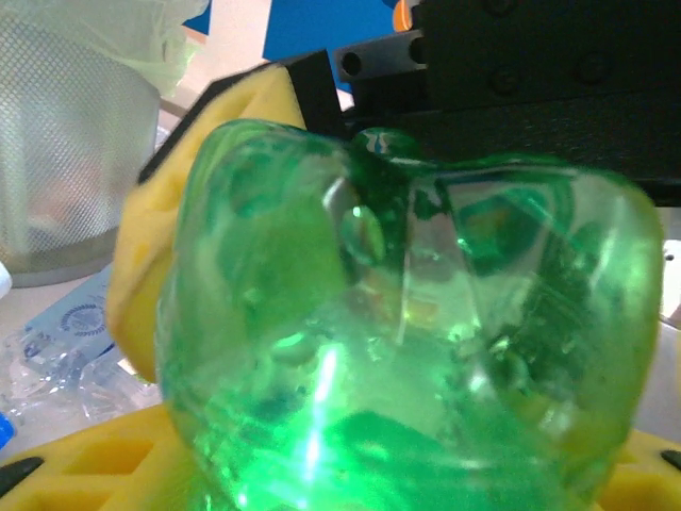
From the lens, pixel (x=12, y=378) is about 25.4 cm away.
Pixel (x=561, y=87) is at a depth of 8.1 cm.
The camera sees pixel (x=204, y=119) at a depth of 9.3 cm.
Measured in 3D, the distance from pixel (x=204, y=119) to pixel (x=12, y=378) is 25.8 cm.
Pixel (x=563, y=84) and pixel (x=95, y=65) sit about 30.4 cm from each other.
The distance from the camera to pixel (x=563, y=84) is 8.1 cm.
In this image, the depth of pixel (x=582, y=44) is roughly 7.5 cm.
